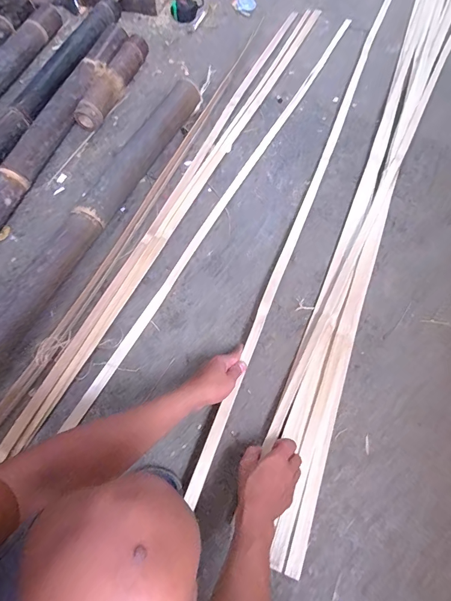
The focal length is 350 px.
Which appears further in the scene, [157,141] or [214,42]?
[214,42]

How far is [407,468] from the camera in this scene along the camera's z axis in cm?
60.7

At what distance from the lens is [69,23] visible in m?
1.193

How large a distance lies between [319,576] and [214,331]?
1.443ft

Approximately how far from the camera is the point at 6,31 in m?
1.052

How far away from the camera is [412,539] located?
56.3 centimetres

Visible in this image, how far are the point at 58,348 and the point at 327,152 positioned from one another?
0.791 meters

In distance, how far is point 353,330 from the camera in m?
0.701

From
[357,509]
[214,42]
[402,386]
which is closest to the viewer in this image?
[357,509]

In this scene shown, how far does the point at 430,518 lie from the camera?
0.573 meters

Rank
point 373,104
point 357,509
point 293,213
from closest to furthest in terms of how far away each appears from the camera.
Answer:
point 357,509, point 293,213, point 373,104

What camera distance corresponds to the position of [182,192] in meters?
0.877

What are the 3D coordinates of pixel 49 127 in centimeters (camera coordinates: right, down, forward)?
(-46.0, -45.0, 92.1)

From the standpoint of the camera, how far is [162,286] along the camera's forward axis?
77.2cm

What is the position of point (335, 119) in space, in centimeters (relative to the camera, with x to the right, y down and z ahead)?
(30.1, -49.7, 96.9)

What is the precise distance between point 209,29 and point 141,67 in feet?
0.910

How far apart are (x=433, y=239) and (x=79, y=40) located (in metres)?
1.129

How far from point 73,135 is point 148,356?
2.232 ft

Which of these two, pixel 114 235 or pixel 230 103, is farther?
pixel 230 103

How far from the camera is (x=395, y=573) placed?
547 millimetres

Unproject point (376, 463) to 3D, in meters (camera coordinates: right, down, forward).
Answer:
(0.262, 0.283, 0.614)

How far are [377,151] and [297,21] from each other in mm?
608

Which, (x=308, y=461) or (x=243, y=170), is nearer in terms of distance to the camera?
(x=308, y=461)
